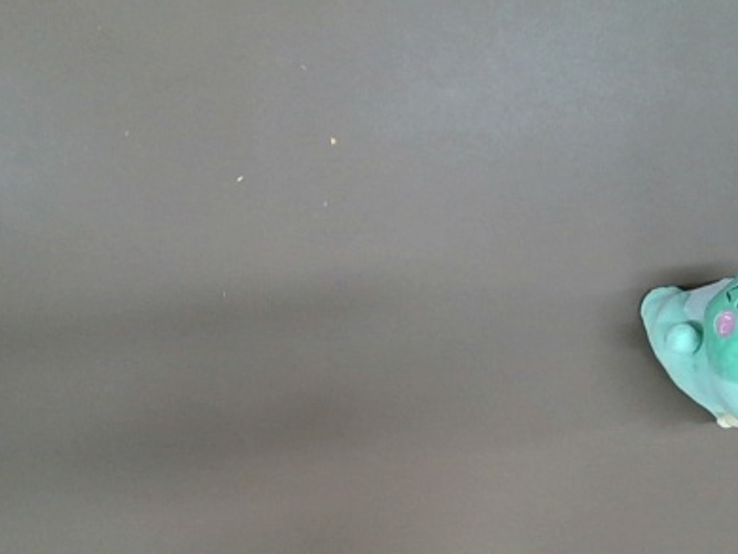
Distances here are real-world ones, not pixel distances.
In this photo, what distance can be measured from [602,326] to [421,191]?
0.191m

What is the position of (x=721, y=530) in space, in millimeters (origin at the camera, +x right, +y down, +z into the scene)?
(321, 230, 631)

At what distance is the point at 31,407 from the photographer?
65.9 cm

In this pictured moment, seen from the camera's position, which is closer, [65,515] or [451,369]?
[451,369]

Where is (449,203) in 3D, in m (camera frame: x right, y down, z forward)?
(0.067, -0.060, 0.607)

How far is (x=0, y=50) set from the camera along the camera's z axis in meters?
0.615

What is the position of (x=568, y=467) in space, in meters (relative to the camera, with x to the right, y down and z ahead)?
(0.178, 0.170, 0.632)

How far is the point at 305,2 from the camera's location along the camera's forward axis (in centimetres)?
59.3

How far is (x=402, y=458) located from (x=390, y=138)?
275mm

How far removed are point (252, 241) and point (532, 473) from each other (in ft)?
1.043

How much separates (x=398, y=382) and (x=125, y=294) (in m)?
0.246

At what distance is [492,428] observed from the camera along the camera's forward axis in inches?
24.87

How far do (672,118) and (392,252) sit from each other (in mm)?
248

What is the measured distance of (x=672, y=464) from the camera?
625 millimetres

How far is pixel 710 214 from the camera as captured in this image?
0.593m

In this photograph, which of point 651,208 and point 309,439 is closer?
point 651,208

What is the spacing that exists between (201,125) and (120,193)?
0.294ft

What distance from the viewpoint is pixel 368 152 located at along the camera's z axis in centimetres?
60.6

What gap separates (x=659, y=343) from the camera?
565mm

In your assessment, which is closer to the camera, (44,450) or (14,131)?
(14,131)

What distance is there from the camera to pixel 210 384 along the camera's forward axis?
0.644 m
